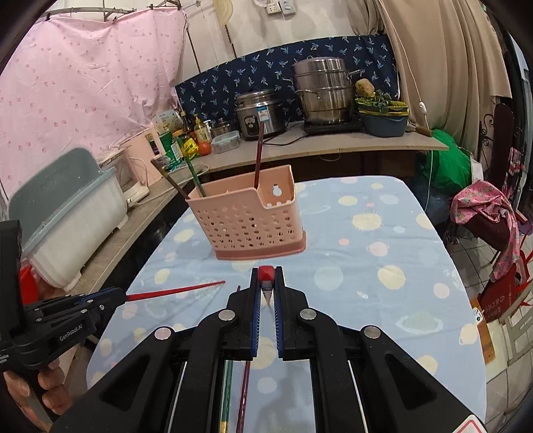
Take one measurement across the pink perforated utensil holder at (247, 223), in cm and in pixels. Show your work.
Physical size: about 15.9 cm
Opposite edges: (237, 175), (255, 258)
Size in pixels = sqrt((255 - 237)^2 + (258 - 175)^2) = 85 px
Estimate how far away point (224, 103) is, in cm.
119.7
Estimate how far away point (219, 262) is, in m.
0.408
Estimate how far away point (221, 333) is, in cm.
6.6
